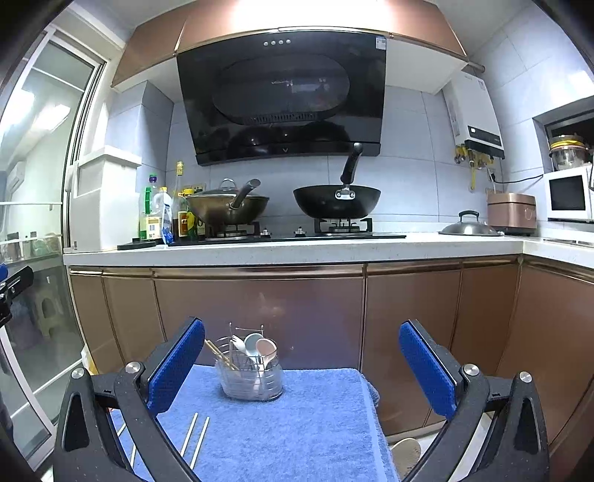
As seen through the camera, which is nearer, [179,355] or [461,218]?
[179,355]

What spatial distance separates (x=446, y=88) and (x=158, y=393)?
1592 mm

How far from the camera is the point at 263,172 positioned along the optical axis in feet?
3.481

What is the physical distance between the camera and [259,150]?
98.1 cm

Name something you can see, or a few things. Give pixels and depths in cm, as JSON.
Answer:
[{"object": "utensil holder", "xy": [252, 382], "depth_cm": 43.4}]

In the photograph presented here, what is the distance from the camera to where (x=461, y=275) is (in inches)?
20.65

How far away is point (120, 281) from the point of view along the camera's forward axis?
0.552 meters

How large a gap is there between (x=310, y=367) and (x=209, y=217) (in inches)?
23.78

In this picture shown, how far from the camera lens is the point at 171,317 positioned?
55.8 centimetres

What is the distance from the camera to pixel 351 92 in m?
0.756

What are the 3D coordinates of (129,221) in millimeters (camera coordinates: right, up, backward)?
(-656, 119, -684)

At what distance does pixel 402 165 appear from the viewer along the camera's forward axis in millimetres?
1036

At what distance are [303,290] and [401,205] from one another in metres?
0.794

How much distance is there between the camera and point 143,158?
83.6 cm

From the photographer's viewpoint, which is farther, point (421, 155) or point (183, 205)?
point (421, 155)

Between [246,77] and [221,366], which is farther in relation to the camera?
[246,77]

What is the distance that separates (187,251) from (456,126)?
1.417m

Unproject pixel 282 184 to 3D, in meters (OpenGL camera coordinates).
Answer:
(-0.092, 0.328, -1.066)
